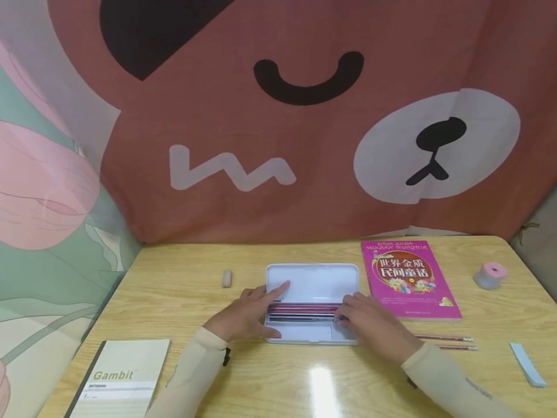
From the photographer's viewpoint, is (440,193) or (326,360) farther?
(440,193)

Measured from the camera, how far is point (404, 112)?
497 mm

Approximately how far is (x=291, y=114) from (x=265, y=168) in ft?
0.47

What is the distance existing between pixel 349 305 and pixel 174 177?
491 millimetres

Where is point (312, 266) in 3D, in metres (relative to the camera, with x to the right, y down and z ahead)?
(0.074, 0.141, 0.603)

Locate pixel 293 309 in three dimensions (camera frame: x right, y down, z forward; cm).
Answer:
(3.4, 24.7, 60.5)

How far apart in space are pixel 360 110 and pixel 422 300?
454 mm

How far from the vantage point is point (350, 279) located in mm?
595

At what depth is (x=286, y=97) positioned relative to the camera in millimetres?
495

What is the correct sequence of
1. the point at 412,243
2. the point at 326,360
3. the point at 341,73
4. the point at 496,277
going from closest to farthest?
the point at 341,73 → the point at 326,360 → the point at 496,277 → the point at 412,243

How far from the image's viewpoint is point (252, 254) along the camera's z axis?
0.75 m

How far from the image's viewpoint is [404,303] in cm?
57.7

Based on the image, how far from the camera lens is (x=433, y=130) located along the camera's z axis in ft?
1.71

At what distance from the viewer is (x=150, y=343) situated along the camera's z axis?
1.872 feet

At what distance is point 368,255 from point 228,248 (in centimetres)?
37.9

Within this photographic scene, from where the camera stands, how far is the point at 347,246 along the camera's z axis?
2.372 ft

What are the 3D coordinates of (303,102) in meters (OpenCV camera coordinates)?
(0.045, -0.216, 0.498)

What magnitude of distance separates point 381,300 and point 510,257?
0.36 metres

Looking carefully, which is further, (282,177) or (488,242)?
(488,242)

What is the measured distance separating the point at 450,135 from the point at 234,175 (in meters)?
0.45

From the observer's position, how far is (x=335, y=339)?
0.54 m

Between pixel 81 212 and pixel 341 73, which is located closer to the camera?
pixel 341 73

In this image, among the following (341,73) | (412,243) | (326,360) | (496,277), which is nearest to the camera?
(341,73)
